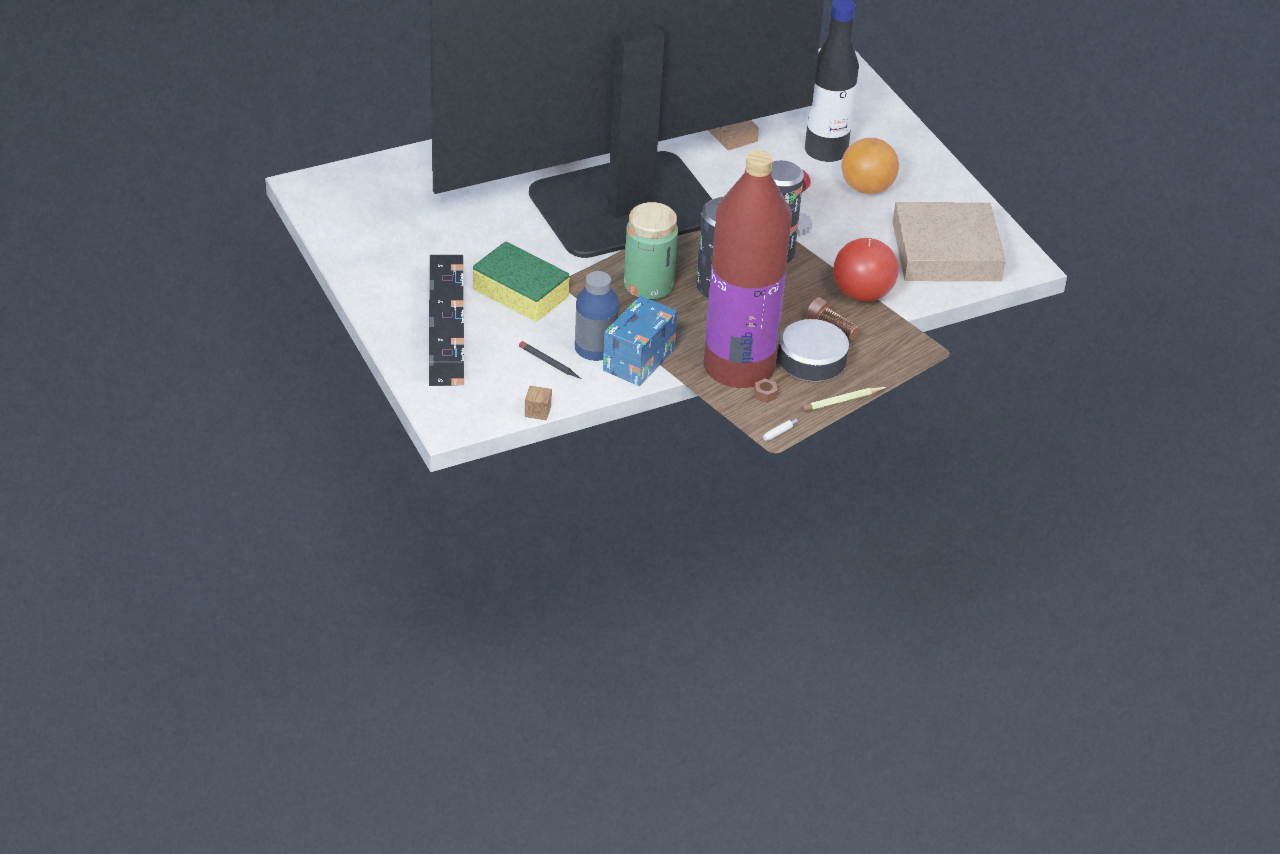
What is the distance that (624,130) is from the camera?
10.094 ft

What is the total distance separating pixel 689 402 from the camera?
3.96 meters

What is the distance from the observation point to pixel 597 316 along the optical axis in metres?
2.92

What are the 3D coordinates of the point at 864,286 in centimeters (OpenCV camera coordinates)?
(28.0, -17.5, 303.2)

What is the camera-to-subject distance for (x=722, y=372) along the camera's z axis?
2.94 m

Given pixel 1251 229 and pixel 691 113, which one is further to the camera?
pixel 1251 229

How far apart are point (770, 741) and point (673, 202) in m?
0.79

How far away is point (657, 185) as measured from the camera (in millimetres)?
3223

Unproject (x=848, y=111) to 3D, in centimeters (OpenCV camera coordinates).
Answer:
(27.9, -42.2, 325.2)

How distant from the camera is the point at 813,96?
324.6 centimetres

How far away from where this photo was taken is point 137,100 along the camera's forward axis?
14.808 feet

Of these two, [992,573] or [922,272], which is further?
[992,573]

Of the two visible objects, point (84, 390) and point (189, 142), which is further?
point (189, 142)

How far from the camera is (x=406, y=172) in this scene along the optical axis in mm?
3236

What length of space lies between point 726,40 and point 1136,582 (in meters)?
1.15

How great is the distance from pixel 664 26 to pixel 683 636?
3.197 feet

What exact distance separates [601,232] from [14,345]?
129.6cm

